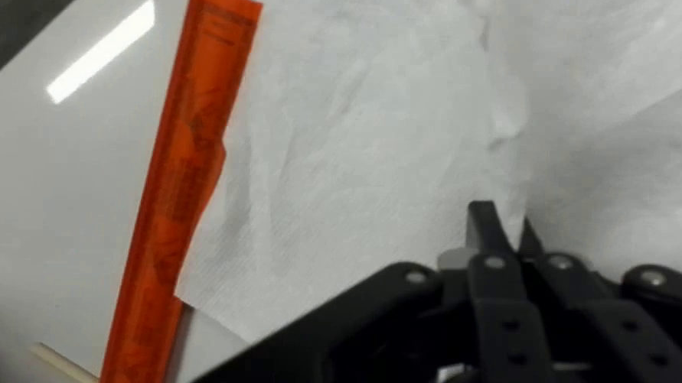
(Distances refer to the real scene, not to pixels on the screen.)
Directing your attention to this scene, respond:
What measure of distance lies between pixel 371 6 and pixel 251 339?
135 mm

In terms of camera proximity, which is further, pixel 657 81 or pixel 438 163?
pixel 438 163

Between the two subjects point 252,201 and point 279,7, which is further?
point 252,201

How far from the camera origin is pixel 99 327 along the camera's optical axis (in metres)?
0.266

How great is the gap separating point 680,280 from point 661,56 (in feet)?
0.212

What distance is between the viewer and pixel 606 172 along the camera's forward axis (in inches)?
6.16

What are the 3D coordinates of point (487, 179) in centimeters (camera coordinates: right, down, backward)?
(4.6, -0.4, -17.1)

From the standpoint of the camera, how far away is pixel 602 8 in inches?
5.77

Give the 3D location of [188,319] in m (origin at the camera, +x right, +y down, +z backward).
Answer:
(-0.063, 0.053, -0.241)

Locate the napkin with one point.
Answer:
[386, 135]

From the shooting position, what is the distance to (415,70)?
0.176 m

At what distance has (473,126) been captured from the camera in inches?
6.71

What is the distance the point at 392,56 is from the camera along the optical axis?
7.01 inches

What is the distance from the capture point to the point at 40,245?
27.0 centimetres

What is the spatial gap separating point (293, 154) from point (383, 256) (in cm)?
4.8

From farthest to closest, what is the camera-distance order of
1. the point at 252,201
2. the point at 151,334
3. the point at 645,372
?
the point at 151,334 → the point at 252,201 → the point at 645,372

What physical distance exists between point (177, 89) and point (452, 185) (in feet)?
0.350

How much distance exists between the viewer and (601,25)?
147 millimetres
